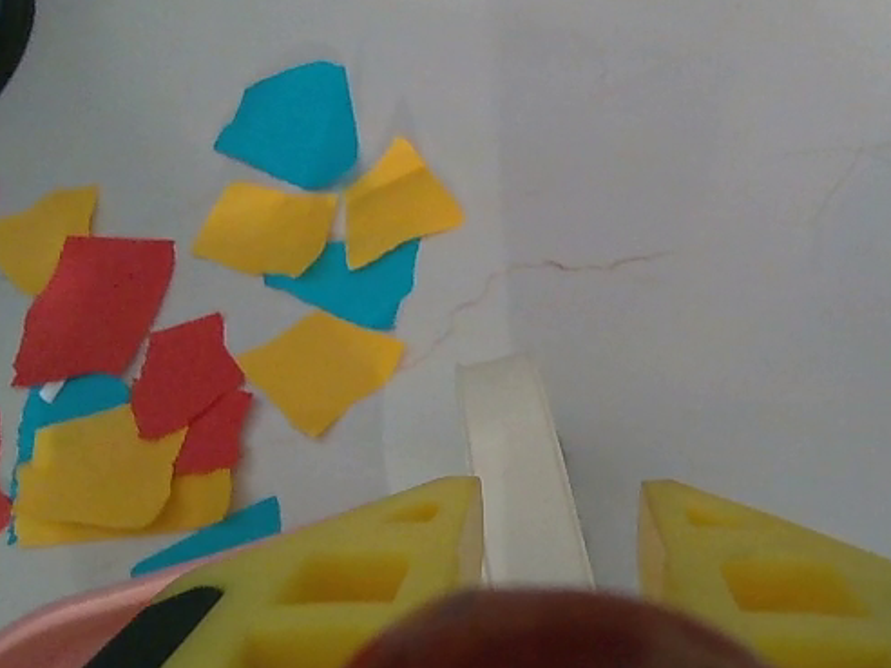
Sweeping the gripper from the image's left edge toward its right edge, which object does it meet first, the strip at column 517, row 458 or the paper scraps at column 323, row 370?
the paper scraps
Which direction, right or left as seen in the image, should the paper scraps at column 323, row 370 be nudged to get it farther from the strip at column 517, row 458?
left
